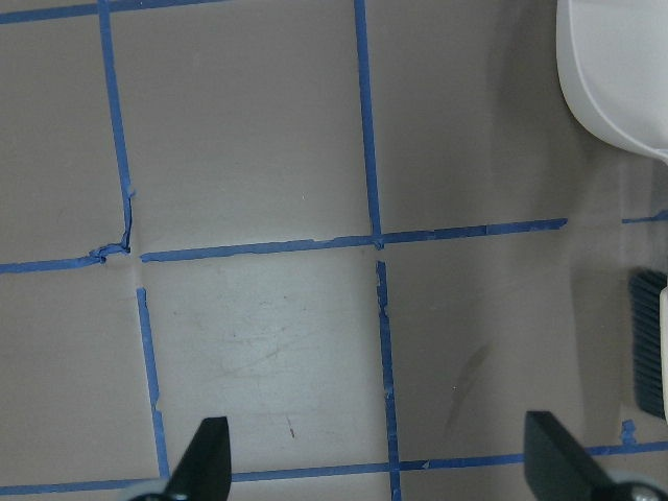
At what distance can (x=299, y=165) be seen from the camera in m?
0.466

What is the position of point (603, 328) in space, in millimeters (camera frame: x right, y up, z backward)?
(266, -76, -482)

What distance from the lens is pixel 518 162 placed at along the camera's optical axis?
0.464m

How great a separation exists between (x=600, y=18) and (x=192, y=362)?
51.3 cm

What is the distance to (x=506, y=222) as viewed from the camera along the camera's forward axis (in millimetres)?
471

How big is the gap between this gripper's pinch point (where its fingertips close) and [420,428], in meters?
0.368

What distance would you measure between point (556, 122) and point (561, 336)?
21.0cm

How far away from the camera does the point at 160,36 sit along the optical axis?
453 millimetres

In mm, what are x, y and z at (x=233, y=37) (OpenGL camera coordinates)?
(-97, 201, -452)

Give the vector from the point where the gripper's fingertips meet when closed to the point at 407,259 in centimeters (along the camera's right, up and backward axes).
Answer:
(5.7, 5.1, -31.6)

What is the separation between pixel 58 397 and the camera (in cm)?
49.9

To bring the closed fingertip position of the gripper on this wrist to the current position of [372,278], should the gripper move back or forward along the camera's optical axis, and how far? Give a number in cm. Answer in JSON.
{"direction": "forward", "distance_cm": 31.9}

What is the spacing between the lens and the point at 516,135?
0.460 m

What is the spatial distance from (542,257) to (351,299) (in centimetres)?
19.2

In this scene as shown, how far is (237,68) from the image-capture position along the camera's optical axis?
45.5 centimetres

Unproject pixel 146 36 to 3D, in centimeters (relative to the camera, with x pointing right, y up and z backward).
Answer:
(-17.8, 20.3, -45.3)

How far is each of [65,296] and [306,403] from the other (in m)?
0.265

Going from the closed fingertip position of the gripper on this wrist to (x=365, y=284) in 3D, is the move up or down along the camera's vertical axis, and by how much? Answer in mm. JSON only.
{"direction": "up", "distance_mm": 26}

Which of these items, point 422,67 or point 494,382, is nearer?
point 422,67

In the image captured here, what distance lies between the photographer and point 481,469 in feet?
1.651

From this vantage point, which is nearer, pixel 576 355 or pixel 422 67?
pixel 422 67

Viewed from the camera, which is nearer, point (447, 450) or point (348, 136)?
point (348, 136)

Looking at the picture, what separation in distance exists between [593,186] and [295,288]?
30.5 centimetres

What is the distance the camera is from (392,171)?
46.6 centimetres

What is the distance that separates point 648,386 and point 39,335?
620mm
